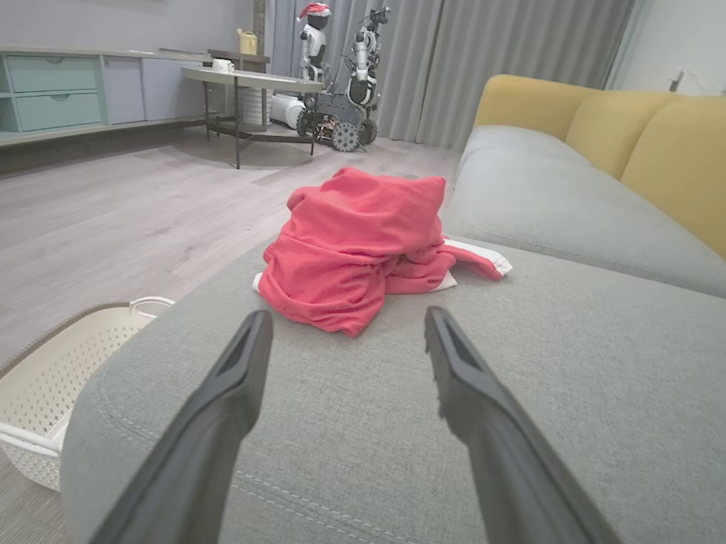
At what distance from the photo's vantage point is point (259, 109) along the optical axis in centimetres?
317.6

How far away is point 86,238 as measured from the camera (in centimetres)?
117.0

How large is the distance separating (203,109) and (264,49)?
1.264 metres

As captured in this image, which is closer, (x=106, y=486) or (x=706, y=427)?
(x=106, y=486)

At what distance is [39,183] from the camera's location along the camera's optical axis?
1501 millimetres

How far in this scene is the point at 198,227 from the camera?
136.7cm

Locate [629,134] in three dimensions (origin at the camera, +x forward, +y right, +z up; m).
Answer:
(1.586, 1.076, 0.555)

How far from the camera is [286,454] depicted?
242 mm

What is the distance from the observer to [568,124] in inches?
101.56

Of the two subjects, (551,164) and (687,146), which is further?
(551,164)

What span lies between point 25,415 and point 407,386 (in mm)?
615

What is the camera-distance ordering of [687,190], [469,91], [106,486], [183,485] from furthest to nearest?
[469,91], [687,190], [106,486], [183,485]

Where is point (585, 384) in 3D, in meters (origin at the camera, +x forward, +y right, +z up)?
(0.309, 0.178, -0.091)

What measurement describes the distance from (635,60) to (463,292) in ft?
10.269

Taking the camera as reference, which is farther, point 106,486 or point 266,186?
point 266,186

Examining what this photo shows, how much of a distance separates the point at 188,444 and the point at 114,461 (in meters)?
0.254

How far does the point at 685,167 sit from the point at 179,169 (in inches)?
80.50

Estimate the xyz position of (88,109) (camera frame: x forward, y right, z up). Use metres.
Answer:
(1.741, -1.287, 0.766)

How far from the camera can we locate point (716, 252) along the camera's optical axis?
0.882 metres

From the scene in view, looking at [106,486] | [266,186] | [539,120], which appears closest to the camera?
[106,486]

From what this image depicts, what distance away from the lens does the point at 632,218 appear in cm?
88.2

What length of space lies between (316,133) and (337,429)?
2928mm

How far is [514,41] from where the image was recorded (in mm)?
3240
